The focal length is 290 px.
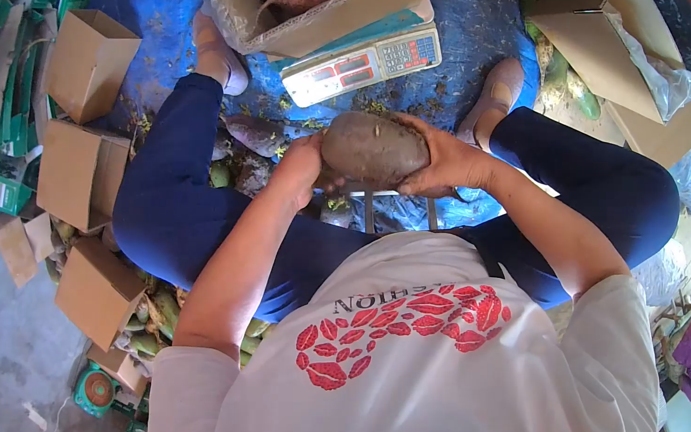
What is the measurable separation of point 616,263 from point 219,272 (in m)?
0.46

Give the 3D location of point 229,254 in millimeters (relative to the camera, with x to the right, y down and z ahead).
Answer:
(-124, 41, 290)

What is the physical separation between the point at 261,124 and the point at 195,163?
0.27 meters

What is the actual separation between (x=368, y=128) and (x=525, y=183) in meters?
0.19

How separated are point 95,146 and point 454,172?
73.1 centimetres

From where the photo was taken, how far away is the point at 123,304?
1.980 feet

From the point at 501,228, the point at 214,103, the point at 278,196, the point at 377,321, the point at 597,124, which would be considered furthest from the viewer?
the point at 597,124

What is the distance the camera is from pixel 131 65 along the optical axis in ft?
1.76

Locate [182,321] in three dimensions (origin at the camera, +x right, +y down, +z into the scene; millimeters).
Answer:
(-180, 117, 267)

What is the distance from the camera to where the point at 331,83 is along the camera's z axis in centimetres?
53.8

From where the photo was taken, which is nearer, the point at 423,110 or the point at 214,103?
the point at 214,103

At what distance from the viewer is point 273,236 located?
1.048 ft

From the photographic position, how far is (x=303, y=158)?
326 millimetres

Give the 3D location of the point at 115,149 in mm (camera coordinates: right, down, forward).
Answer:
(-642, -184, 597)

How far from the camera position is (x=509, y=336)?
17.7 cm

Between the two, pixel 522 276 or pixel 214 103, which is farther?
pixel 214 103

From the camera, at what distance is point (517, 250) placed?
13.92 inches

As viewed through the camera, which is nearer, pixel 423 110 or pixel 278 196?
pixel 278 196

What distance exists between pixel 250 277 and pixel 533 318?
0.923 feet

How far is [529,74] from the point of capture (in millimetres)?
502

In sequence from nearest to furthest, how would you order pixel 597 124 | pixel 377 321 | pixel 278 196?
pixel 377 321 < pixel 278 196 < pixel 597 124

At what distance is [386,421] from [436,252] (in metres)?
0.20

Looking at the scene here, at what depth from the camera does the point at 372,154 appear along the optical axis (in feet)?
1.00
